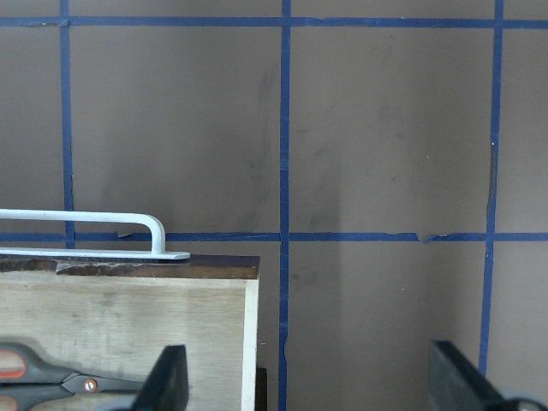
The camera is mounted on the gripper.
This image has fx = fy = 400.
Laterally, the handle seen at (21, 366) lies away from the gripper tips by 0.228 metres left.
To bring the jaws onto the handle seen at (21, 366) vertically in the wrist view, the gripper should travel 0.093 metres down.
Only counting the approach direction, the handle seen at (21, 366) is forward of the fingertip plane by 0.167 metres.
